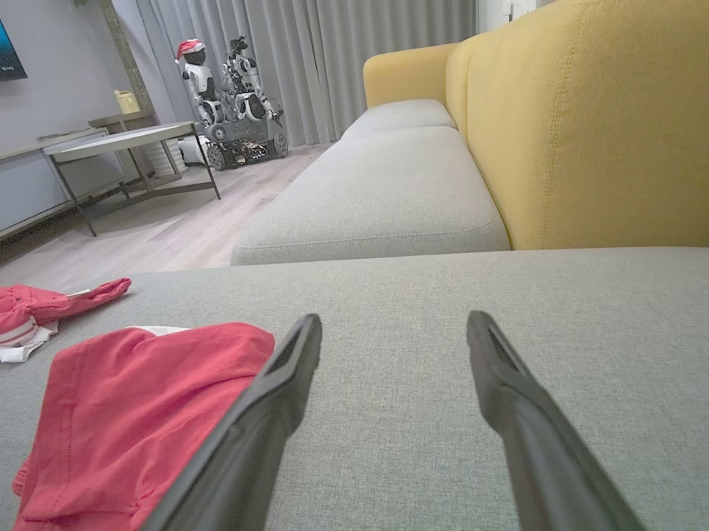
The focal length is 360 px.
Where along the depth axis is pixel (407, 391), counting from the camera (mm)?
278mm
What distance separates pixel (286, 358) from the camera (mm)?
95mm
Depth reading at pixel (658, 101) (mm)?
453mm
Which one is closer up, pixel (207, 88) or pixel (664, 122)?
Pixel (664, 122)
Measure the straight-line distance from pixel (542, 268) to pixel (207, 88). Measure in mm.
3893mm
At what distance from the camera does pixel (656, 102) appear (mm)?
454mm
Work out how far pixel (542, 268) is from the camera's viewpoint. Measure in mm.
413mm
